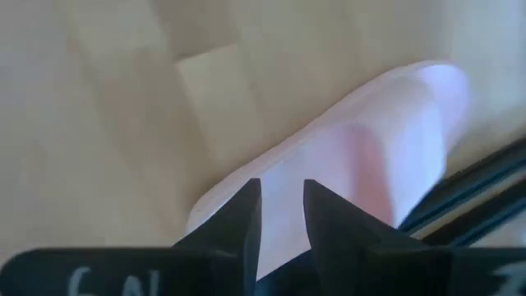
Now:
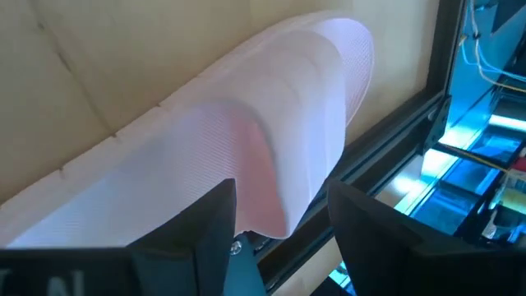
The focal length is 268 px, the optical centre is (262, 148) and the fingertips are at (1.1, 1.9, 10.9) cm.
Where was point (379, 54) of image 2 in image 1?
[480, 95]
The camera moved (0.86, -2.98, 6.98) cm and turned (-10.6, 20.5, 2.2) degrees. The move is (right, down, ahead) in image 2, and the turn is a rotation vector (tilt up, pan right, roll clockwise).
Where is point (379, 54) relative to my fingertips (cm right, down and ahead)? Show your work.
Same point in image 1: (480, 95)
Lens distortion: small, but the point shifts too little to triangulate reliably
Estimated depth ≈ 25.3 cm
Right of the camera = (x − centre x) × depth ÷ focal length = (379 − 262) × 25.3 ÷ 268 = 11.0 cm
Down from the camera = (y − centre y) × depth ÷ focal length = (54 − 148) × 25.3 ÷ 268 = -8.9 cm
Offset = (right, down, depth) − fingertips = (11.0, -8.9, 25.3) − (1.1, 1.9, 10.9) = (9.9, -10.8, 14.4) cm
Would the fingertips close on that exact spot? no
